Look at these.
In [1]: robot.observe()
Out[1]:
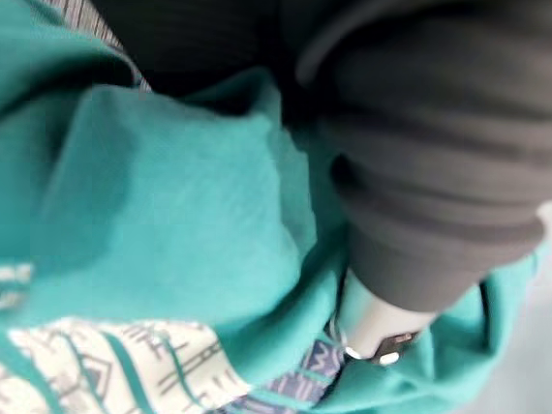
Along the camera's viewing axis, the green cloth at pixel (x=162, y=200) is 69 millimeters out.
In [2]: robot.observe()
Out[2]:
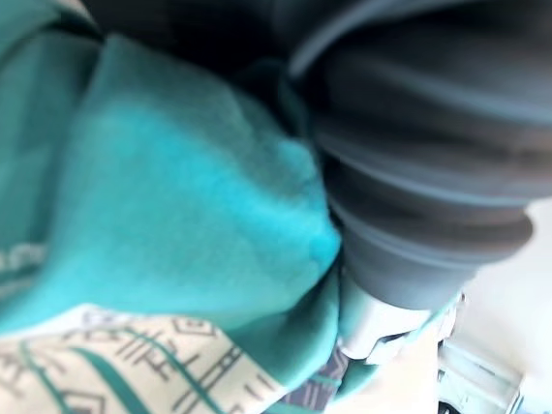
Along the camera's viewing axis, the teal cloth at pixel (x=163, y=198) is 77 millimeters out.
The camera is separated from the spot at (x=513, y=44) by 92 millimeters.
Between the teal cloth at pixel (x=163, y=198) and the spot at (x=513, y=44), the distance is 116 millimeters.
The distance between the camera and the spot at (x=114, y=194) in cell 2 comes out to 72 millimeters.
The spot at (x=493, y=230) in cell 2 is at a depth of 98 millimeters.
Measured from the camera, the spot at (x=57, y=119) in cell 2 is 70 millimeters away.
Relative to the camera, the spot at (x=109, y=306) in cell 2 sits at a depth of 77 millimeters.
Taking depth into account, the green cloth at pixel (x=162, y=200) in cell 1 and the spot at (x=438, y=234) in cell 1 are 69 millimeters apart.
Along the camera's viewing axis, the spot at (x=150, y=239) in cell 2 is 77 millimeters out.
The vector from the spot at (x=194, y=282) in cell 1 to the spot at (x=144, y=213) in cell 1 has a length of 21 millimeters.
